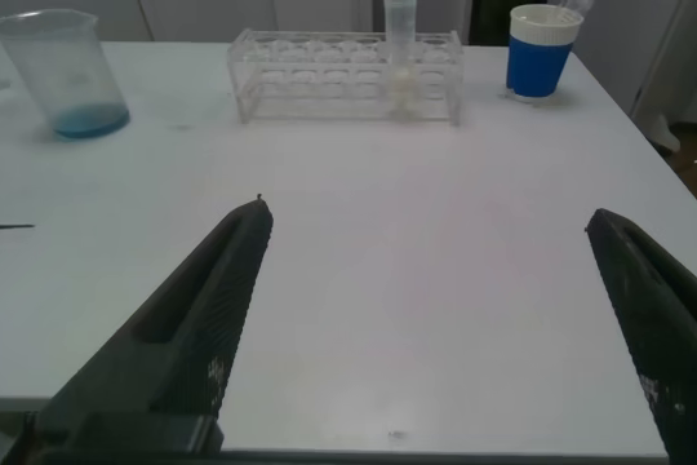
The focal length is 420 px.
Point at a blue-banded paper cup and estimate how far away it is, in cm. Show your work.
Location: (545, 26)
Edge pixels: (508, 52), (566, 56)
Size in pixels = sqrt((566 - 508)^2 + (56 - 52)^2) = 58 px
True size ≈ 6.2 cm
Depth = focal length * true size / size in pixels = 420 * 6.2 / 58 = 44.9 cm
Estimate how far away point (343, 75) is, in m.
0.450
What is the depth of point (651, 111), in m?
1.582
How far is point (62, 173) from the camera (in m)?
0.383
